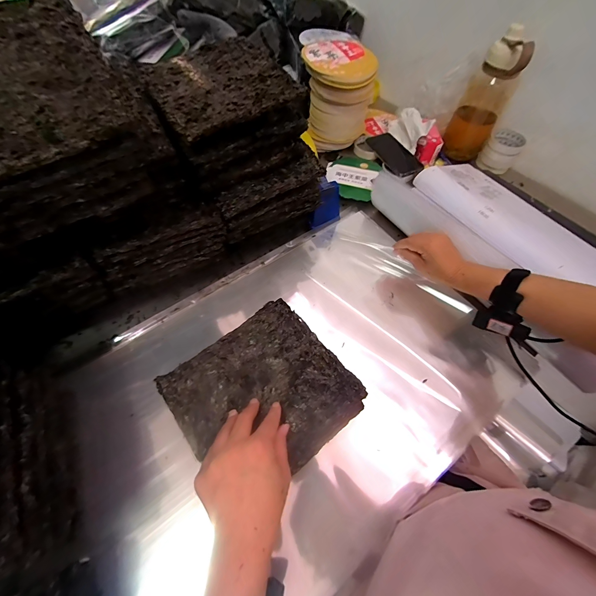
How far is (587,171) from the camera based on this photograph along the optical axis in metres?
0.626

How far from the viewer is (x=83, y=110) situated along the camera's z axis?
0.846ft

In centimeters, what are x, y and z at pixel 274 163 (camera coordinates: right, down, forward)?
(-3.7, -21.2, 44.2)

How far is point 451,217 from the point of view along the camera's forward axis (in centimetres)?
60.3

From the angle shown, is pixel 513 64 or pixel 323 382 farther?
pixel 513 64

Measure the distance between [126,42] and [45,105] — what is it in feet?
1.908

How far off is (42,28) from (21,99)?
90mm

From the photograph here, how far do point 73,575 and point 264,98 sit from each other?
1.909ft

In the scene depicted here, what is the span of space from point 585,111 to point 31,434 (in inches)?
38.80

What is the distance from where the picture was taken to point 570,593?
16.6cm

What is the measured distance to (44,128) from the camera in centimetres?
24.9

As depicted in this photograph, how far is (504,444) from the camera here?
0.976 m

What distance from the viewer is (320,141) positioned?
723 mm

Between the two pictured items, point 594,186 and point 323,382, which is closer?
point 323,382

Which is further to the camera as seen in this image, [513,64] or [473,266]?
[513,64]

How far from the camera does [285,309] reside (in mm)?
395

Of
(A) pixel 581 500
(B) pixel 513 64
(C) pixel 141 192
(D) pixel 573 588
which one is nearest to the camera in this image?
(D) pixel 573 588

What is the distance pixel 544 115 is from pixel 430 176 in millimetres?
242

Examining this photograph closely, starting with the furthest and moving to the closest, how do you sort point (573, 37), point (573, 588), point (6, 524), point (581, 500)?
point (581, 500) → point (573, 37) → point (6, 524) → point (573, 588)

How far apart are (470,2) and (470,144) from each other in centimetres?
26.4

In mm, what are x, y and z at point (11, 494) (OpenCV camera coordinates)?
(-244, 167, 238)

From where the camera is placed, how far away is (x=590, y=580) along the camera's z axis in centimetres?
16.7

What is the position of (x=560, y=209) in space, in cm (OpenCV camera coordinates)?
(65.4, -22.2, 69.7)
